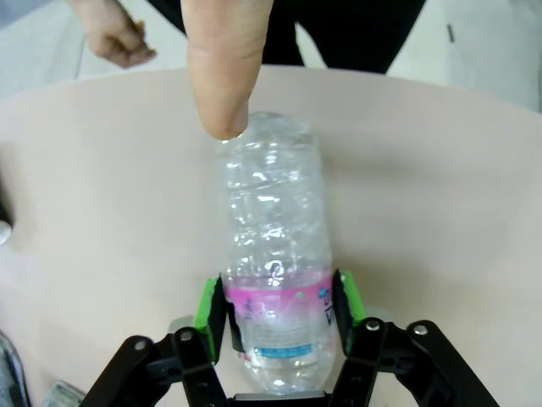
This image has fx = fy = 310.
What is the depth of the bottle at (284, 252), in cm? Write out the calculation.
Physical size ~ 4.6 cm
Opposite edges: (228, 255), (329, 250)
Apparent size = sqrt((329 - 228)**2 + (255 - 250)**2) = 101 px
Distance from the camera = focal length * physical size / apparent size = 310 * 4.6 / 101 = 14.1 cm
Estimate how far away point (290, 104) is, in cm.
17.9
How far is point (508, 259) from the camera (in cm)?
14.9
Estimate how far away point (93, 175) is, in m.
0.211
